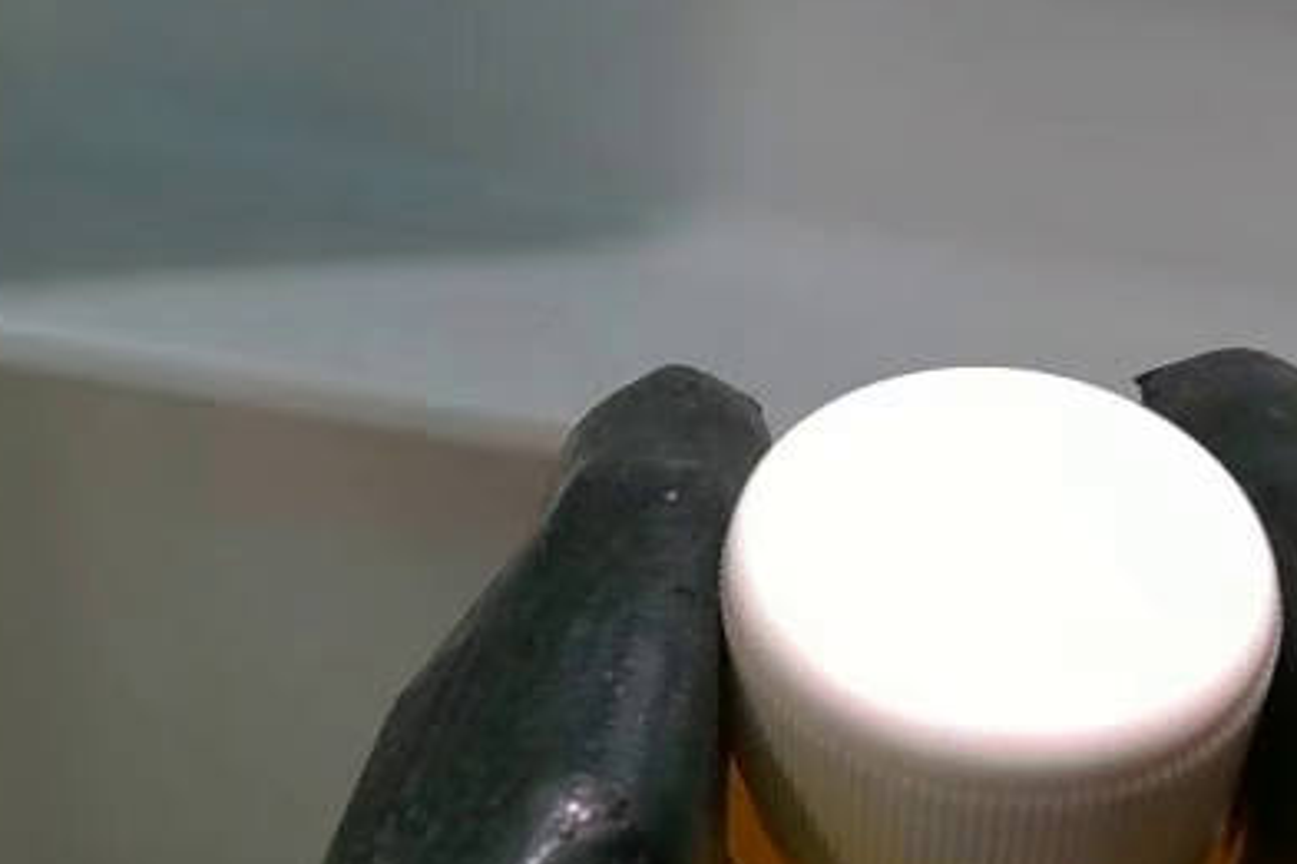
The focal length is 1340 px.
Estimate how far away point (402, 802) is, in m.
0.06
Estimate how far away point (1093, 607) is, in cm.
6.3
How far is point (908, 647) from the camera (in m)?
0.06
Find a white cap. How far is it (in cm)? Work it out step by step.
Pixel: (1000, 587)
Endpoints: (732, 653), (1275, 653)
Apparent span = 1275 − 732 = 543 px
Actual span ≈ 2.6 cm
Distance = focal length × actual span / apparent span = 1340 × 2.6 / 543 = 6.4 cm
